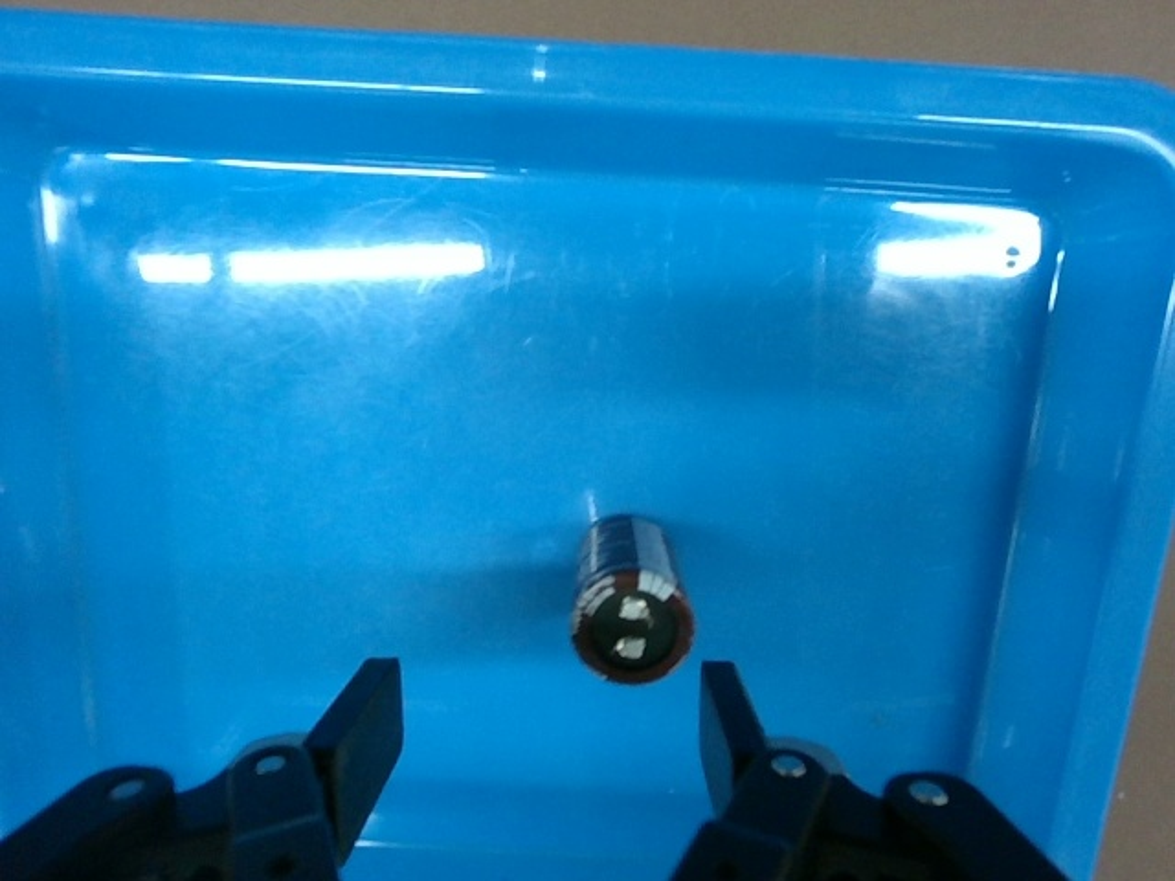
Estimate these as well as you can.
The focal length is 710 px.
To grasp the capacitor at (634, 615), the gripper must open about 2.7 centimeters.
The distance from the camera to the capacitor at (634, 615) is 17.2 centimeters.
